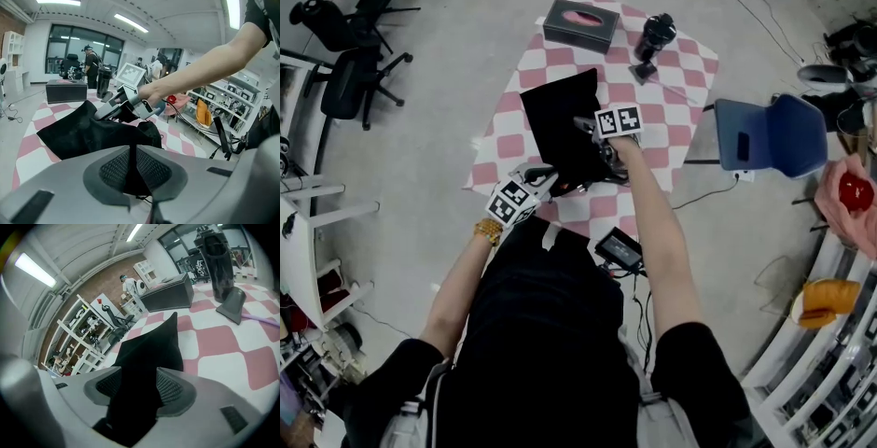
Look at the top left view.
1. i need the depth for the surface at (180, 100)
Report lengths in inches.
86.2
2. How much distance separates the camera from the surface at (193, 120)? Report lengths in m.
2.173
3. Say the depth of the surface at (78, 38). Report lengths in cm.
197.0
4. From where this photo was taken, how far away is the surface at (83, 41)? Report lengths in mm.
2152
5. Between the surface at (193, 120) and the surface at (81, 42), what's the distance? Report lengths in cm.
512.0
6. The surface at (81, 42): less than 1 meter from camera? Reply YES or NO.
NO.
